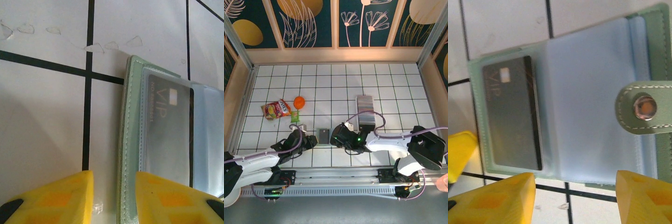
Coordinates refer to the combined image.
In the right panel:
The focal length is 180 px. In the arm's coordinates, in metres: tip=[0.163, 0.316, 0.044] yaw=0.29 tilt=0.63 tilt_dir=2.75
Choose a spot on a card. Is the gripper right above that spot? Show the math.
Card: at (512, 112)
Spot straight below the gripper: (595, 165)
Gap right in the picture ≈ -0.068 m
Gap up in the picture ≈ 0.032 m
Picture right, in the arm's axes = (cos(yaw), sin(yaw)) = (cos(0.29), sin(0.29)) = (0.958, 0.286)
Picture up, in the arm's axes = (-sin(yaw), cos(yaw)) = (-0.286, 0.958)
Move = gap right × picture right + gap up × picture up = -0.068 × (0.958, 0.286) + 0.032 × (-0.286, 0.958) = (-0.074, 0.011) m
New position = tip + move = (0.163, 0.316) + (-0.074, 0.011) = (0.089, 0.327) m
Distance to move = √((-0.074)² + 0.011²) = 0.075 m
Lined up (within 0.02 m)? 0.075 ≥ 0.02, so no
